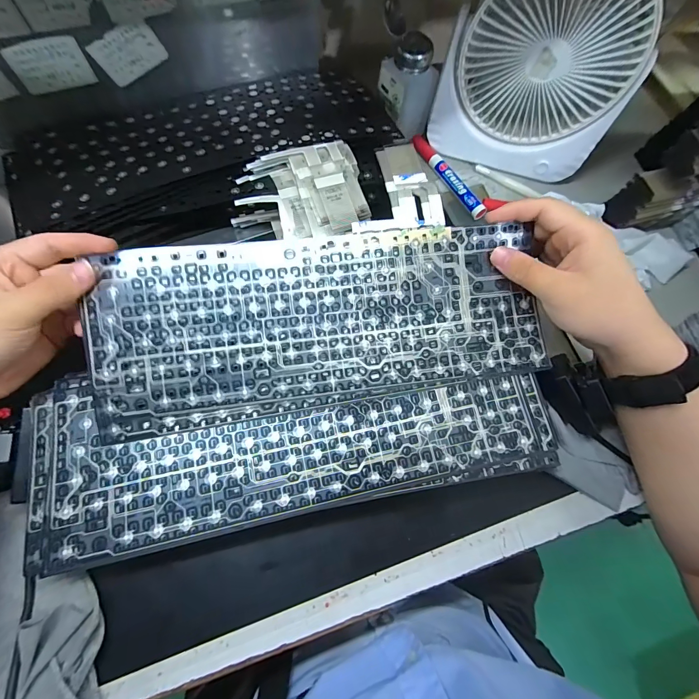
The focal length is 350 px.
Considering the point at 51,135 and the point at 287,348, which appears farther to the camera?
the point at 51,135

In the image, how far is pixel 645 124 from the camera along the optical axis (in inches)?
20.93

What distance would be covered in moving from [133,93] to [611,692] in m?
1.810

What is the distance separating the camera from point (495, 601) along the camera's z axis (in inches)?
17.42

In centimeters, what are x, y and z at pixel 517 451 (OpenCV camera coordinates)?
(12.7, 7.7, 26.1)

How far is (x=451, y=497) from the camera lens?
29.5 cm

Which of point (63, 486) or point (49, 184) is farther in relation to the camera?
point (49, 184)

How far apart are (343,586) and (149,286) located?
0.272 meters

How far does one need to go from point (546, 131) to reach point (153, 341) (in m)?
0.463

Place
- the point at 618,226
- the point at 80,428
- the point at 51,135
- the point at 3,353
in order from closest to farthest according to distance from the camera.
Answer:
the point at 3,353 → the point at 80,428 → the point at 51,135 → the point at 618,226

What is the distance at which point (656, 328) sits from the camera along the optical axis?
9.68 inches

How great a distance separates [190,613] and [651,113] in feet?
2.746

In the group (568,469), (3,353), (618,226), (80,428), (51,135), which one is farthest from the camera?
(618,226)

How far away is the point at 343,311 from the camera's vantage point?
0.887 ft

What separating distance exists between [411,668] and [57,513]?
280mm

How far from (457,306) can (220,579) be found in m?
0.280

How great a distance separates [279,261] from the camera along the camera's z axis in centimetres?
26.5

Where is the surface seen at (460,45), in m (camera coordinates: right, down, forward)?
(0.113, -0.308, 0.350)

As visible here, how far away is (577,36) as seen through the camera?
30.9 cm

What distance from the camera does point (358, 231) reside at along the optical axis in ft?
0.886

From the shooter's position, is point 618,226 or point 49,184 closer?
point 49,184

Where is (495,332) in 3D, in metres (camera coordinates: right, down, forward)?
(0.118, -0.013, 0.281)

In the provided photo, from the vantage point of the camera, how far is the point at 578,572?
112.1 centimetres
